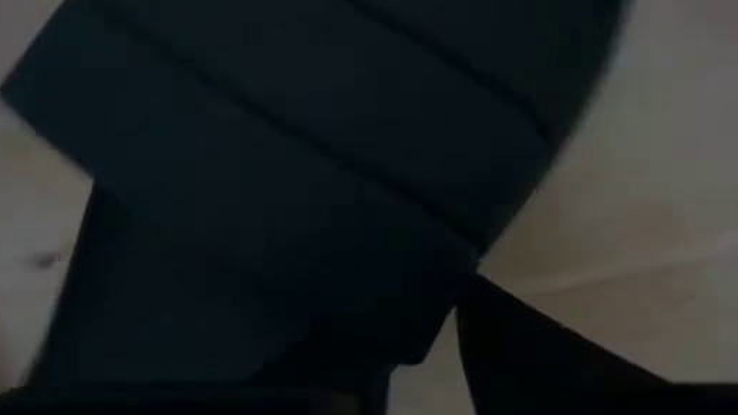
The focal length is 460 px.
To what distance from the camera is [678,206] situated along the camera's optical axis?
0.431ft

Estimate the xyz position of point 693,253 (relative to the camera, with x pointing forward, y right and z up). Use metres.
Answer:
(0.132, 0.096, -0.014)

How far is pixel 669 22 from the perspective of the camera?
0.408 feet

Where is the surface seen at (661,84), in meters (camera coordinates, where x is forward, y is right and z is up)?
(0.127, 0.083, 0.035)

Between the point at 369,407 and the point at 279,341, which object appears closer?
the point at 369,407

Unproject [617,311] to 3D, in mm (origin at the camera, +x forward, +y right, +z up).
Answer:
(139, 77, -32)

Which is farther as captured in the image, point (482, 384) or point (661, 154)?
point (661, 154)

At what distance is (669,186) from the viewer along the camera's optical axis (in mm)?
131

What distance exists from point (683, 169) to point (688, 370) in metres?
0.06

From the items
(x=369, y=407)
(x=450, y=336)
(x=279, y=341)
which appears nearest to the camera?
(x=369, y=407)

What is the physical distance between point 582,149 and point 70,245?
0.591 feet

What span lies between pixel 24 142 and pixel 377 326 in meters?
0.16

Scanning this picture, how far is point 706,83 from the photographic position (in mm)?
125

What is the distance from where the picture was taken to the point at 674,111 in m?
0.13

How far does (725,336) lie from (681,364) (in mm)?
15

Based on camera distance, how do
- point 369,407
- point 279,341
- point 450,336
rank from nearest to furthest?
point 369,407 < point 279,341 < point 450,336

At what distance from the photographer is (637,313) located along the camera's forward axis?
13.8cm

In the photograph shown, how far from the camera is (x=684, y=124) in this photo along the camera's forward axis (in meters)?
0.13

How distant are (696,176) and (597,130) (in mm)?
31

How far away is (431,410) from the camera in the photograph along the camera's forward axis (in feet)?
0.51

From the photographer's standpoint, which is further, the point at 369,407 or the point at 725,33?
the point at 725,33

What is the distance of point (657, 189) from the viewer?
5.18 inches

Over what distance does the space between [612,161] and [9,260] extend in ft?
0.71
